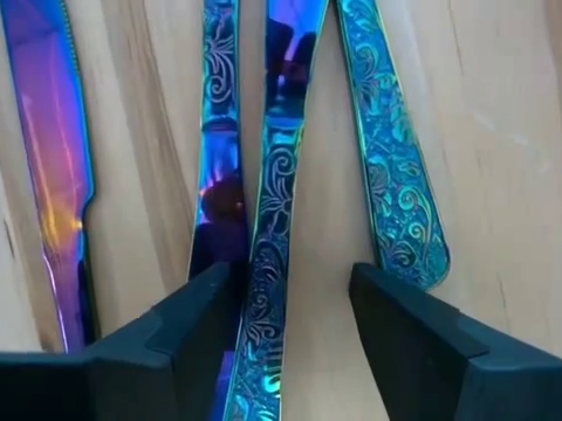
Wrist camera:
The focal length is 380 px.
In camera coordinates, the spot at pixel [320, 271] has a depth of 4.2 inches.
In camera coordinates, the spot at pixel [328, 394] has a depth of 4.2 inches.
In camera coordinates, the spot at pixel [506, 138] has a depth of 4.1 inches.
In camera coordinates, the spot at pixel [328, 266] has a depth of 4.2 inches.
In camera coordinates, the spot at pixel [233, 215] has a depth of 4.1 inches.
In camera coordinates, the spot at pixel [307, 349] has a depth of 4.2 inches.
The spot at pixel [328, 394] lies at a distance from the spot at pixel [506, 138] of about 3.3 inches.
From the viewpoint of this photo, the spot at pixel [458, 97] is 4.1 inches away.
